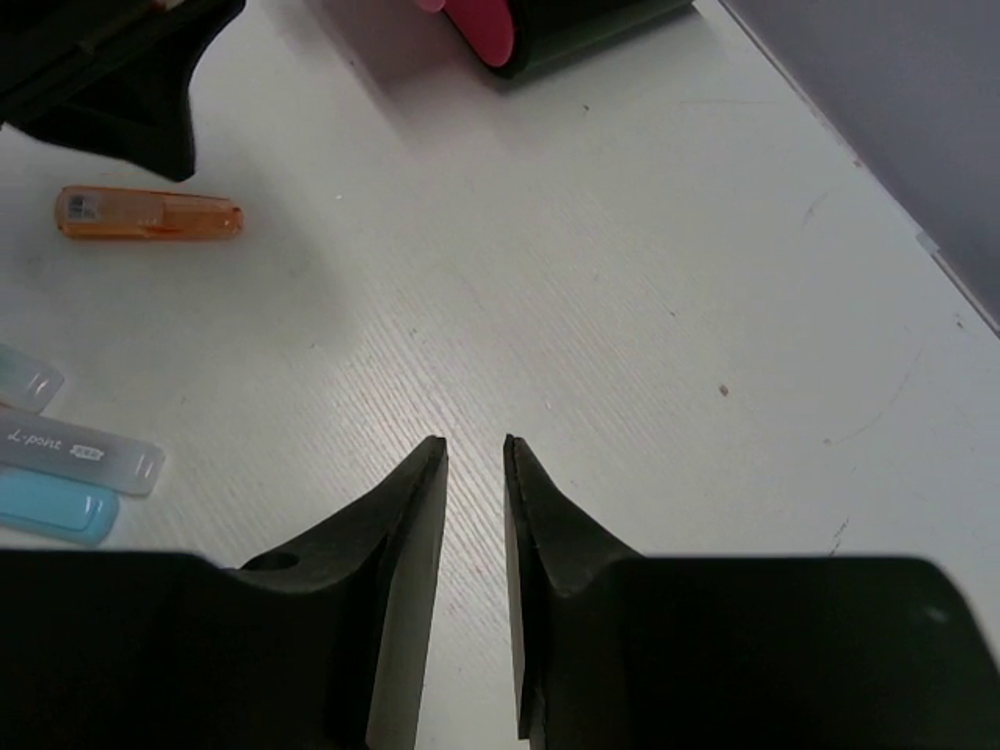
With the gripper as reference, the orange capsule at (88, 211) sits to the left.
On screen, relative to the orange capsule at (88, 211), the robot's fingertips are lower.
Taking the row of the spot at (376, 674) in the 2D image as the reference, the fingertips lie above it.
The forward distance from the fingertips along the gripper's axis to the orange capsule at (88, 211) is 171 mm.
